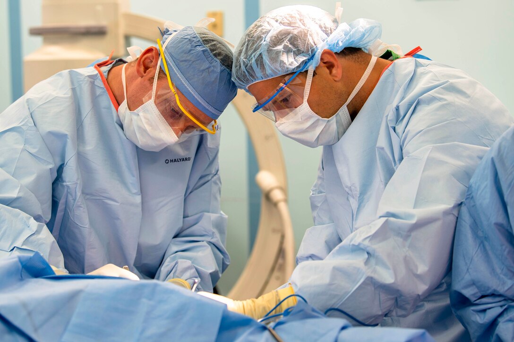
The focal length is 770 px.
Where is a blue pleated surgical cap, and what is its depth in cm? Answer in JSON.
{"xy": [295, 42], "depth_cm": 151.2}
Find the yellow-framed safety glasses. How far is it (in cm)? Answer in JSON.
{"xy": [177, 100], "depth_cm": 161.9}
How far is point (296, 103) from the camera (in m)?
1.55
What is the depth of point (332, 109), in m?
1.57
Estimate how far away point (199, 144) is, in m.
1.83
